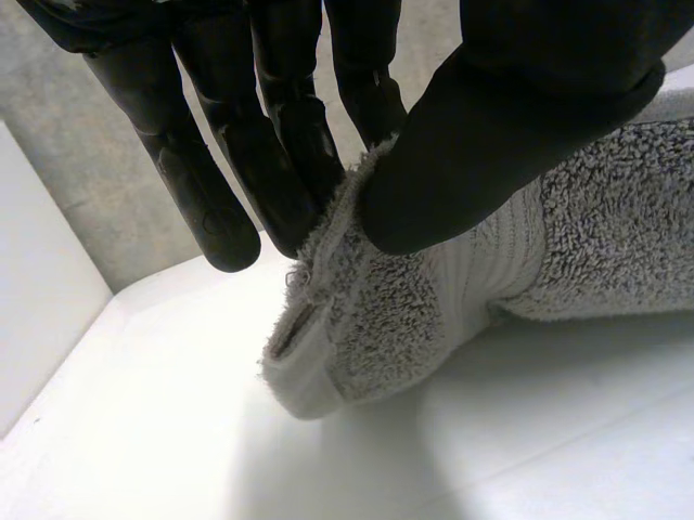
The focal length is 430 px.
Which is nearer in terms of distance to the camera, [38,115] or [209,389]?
[209,389]

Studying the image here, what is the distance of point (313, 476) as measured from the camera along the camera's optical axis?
216 mm

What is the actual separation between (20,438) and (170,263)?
1.129ft

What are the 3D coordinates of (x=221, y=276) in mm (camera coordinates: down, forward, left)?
(17, 541, 160)

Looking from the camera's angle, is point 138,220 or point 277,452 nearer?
point 277,452

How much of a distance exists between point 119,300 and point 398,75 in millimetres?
524

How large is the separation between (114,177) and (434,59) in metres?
0.501

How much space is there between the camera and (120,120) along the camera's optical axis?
584 millimetres

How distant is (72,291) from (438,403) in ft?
1.698

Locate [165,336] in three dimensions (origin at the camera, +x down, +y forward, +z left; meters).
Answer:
(0.075, 0.435, 0.187)

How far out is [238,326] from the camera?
1.305 ft

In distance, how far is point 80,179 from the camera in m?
0.600

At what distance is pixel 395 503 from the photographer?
0.189 metres

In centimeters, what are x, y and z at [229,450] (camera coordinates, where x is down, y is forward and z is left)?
(11.2, 25.4, 7.1)

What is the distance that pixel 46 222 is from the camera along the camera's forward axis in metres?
0.558

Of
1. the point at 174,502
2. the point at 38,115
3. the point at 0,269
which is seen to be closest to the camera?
the point at 174,502

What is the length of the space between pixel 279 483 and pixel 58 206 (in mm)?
577

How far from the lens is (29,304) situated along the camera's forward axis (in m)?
0.465

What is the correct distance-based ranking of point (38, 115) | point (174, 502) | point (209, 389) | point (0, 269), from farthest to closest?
point (38, 115), point (0, 269), point (209, 389), point (174, 502)

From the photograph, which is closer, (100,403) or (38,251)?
(100,403)

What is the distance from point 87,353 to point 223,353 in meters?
0.214

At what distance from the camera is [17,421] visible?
381 millimetres

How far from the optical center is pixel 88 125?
57.9 cm
